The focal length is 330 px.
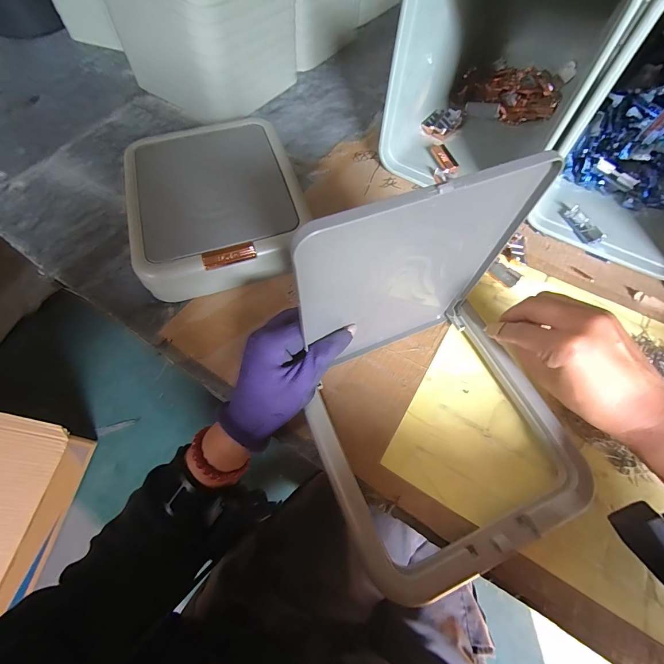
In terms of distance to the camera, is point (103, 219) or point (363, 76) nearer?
point (103, 219)

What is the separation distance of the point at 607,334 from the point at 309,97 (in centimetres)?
61.7

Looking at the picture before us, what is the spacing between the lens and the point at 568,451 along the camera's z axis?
286 millimetres

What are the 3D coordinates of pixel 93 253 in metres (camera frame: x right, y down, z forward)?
(-0.312, -0.104, 0.429)

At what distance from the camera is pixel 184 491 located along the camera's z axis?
288mm

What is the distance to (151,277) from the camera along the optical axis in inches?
14.77

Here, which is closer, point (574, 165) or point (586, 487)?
point (586, 487)

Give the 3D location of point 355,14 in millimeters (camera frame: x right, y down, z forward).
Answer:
(50, -662, 681)

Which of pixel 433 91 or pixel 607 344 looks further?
pixel 433 91

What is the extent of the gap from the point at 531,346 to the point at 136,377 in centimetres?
124.2

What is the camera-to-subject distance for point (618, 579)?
10.58 inches

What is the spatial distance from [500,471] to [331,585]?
233 millimetres

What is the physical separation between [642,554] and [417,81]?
559 millimetres

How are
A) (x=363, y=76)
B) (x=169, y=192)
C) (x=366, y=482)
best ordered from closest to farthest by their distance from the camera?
1. (x=366, y=482)
2. (x=169, y=192)
3. (x=363, y=76)

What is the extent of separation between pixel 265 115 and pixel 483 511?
0.662 meters

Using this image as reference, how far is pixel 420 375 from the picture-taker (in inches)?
13.91

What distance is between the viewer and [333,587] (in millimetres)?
372

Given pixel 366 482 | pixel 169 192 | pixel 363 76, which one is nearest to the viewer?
pixel 366 482

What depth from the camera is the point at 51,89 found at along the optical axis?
56.6cm

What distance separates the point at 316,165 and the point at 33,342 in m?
1.450

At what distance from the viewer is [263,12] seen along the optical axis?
0.484 meters

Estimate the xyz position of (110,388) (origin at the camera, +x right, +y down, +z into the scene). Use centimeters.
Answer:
(-78.2, 20.0, 115.6)

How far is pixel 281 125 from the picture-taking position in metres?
0.559
